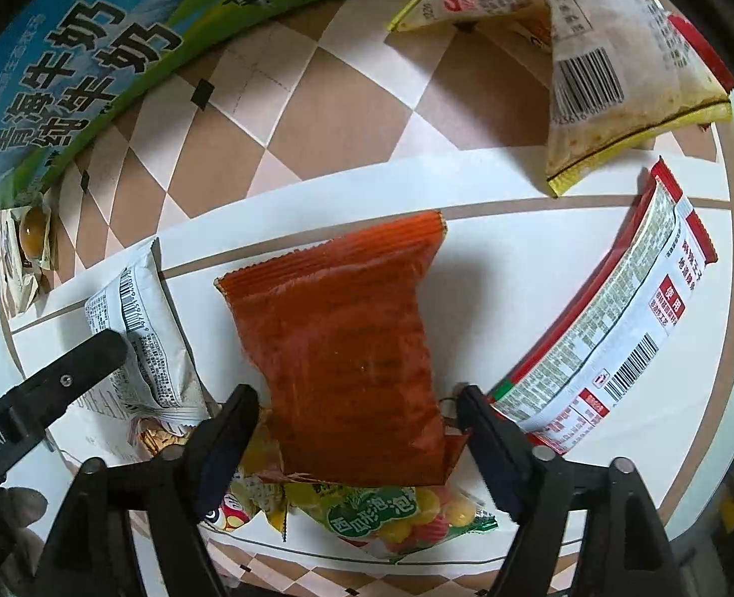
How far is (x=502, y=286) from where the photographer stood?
109 millimetres

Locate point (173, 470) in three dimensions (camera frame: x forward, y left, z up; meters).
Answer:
(0.059, 0.049, -0.044)

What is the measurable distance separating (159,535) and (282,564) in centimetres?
26.4

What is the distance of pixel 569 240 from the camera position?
98 millimetres

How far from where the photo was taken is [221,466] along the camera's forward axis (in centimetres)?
7.5

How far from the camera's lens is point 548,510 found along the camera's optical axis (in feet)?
0.157

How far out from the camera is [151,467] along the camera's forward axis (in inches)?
2.26

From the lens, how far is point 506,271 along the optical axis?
10.7cm

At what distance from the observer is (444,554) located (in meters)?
0.152

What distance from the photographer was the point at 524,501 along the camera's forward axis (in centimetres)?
5.8

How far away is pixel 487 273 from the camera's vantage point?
109 mm

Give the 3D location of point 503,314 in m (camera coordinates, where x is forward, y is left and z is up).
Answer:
(0.111, -0.053, -0.006)

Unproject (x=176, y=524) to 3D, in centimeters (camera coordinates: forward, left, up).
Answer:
(4.0, 3.8, -4.5)

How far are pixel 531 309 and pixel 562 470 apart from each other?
2.50 inches
